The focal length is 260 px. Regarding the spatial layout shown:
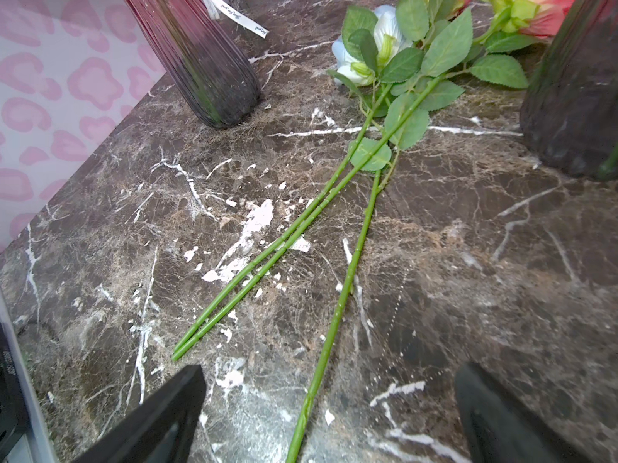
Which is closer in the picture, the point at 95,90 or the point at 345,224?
the point at 345,224

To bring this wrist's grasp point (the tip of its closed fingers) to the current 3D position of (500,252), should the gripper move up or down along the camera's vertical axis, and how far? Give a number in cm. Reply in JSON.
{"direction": "up", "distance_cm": 3.7}

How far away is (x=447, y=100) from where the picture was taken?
0.25 metres

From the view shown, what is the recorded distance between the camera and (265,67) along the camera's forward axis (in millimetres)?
433

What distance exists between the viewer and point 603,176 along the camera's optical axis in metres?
0.17

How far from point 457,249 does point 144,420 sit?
20.0 cm

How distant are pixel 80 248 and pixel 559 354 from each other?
54.6 cm

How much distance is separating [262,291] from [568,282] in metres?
0.23

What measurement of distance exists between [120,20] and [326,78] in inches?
19.51

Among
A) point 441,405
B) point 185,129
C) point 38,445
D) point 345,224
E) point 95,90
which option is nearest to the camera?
point 441,405

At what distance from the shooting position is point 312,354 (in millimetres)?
200

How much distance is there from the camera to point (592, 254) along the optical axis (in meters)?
0.16

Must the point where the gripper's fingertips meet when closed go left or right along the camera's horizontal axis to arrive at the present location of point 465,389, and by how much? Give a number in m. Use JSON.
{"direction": "right", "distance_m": 0.043}

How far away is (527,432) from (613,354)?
142 millimetres

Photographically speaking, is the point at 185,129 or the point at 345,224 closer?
the point at 345,224

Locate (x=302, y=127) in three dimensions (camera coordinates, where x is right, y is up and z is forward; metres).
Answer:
(-0.007, 0.122, 0.328)

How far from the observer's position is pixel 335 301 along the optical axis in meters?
0.21

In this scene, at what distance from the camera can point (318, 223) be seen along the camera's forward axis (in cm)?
25.3

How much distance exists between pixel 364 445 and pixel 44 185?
711mm

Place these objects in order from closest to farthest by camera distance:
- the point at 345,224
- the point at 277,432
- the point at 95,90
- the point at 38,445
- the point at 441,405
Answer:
the point at 441,405
the point at 277,432
the point at 345,224
the point at 38,445
the point at 95,90

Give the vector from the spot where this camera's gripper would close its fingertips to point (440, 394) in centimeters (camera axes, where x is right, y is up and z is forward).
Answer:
(7.6, -4.5, 6.3)

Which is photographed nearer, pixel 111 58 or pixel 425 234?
pixel 425 234

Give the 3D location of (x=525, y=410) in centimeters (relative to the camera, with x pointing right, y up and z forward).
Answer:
(5.7, -4.4, 6.4)

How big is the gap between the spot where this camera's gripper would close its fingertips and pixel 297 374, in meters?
0.12

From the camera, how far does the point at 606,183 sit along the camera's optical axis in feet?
0.55

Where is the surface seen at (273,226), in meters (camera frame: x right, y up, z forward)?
(-0.036, 0.005, 0.274)

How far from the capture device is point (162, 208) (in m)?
0.37
